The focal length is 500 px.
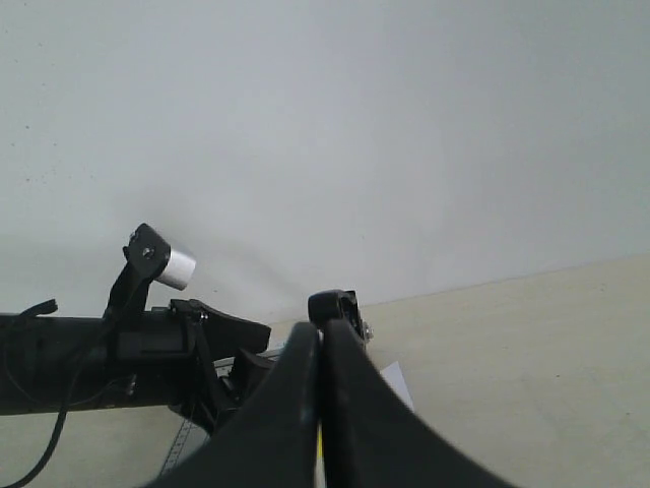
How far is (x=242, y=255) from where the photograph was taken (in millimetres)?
710

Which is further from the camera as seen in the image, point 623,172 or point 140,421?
point 623,172

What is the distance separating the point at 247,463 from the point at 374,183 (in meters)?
0.607

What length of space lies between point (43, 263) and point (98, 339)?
50.4cm

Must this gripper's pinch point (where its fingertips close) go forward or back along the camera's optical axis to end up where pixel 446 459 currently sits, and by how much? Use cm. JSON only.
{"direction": "back", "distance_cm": 5.5}

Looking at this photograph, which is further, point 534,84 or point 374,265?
point 374,265

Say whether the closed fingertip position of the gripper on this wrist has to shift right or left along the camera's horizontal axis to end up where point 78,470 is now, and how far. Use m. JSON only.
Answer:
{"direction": "left", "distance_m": 0.250}

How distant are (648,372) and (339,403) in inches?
19.15

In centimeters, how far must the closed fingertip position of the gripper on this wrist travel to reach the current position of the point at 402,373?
45.1

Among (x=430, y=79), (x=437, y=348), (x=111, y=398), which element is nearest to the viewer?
(x=111, y=398)

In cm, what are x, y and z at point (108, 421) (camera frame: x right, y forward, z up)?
(-25.2, 59.2, -23.3)

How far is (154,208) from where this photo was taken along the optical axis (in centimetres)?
70.0

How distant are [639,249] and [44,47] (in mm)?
810

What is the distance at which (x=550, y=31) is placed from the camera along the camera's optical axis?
58.6 cm

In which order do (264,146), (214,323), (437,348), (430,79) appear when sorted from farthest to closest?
1. (264,146)
2. (430,79)
3. (437,348)
4. (214,323)

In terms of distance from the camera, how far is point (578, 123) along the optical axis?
0.615 m

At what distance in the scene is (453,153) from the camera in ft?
2.097

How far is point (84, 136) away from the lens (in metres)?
0.678

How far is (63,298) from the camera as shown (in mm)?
755

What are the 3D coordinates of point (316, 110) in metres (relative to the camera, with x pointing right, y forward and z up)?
(-0.009, 0.638, 0.143)

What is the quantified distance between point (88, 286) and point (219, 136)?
1.008 feet

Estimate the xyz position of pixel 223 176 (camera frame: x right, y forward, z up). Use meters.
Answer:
(-0.134, 0.676, 0.062)

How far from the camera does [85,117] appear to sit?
670 millimetres

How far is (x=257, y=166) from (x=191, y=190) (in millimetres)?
100

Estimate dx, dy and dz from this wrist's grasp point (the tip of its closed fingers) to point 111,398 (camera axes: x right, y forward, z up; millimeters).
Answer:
(-135, 202, -80)

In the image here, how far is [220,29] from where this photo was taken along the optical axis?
61.8 cm

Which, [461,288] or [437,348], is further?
[461,288]
